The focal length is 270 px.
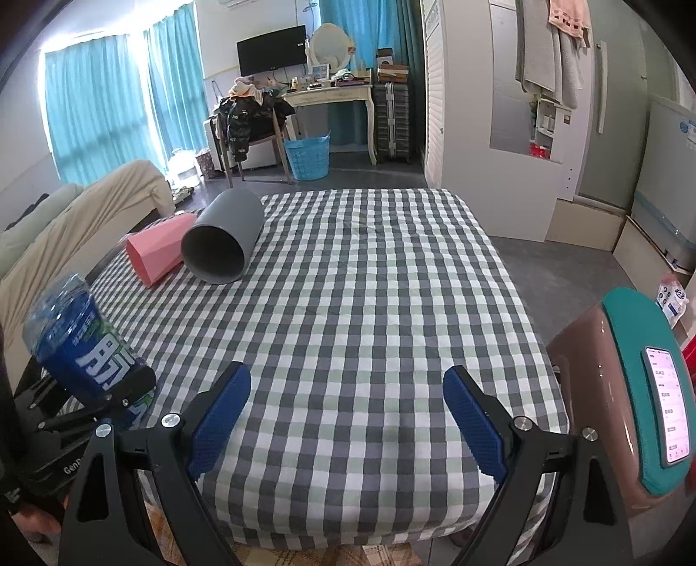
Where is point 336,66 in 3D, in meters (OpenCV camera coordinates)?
(-0.108, -2.021, 1.765)

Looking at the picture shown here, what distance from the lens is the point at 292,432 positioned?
0.146 m

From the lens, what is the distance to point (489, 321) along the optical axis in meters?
0.193

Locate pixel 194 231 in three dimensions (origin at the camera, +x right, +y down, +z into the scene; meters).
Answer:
(-0.151, -0.060, 0.227)

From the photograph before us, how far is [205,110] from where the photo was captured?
230.5cm

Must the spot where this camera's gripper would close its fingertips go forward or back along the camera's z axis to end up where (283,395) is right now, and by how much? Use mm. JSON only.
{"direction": "forward", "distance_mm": 35}

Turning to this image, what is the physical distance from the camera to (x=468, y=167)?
3.172 ft

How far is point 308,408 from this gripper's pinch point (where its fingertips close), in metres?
0.053

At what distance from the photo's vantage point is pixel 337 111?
2114mm

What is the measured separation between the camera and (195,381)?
0.566 ft

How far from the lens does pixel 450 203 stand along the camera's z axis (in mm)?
343

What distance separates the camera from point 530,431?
5.9 centimetres

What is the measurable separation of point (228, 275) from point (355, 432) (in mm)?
202

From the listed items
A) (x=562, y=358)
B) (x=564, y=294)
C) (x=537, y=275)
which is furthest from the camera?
(x=537, y=275)

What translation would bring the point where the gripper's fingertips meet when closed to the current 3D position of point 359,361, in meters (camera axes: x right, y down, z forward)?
(0.007, 0.011, 0.051)

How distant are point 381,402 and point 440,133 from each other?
1.209 m

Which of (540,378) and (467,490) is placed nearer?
(467,490)

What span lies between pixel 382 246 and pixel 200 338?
0.198 m

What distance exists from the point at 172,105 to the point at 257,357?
3.797 metres

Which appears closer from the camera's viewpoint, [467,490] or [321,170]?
[467,490]

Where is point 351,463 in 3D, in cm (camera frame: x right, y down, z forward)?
(0.1, 9.6, 13.0)

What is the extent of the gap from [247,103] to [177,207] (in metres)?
1.194

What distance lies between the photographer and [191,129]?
8.071 ft

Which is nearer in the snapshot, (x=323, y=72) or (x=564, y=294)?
(x=564, y=294)

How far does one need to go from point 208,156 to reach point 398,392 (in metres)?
3.038

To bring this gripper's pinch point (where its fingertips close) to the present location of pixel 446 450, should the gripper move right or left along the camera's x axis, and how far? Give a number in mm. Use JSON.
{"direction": "right", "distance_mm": 55}

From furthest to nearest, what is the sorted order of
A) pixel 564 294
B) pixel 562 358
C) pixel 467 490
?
pixel 564 294 > pixel 562 358 > pixel 467 490
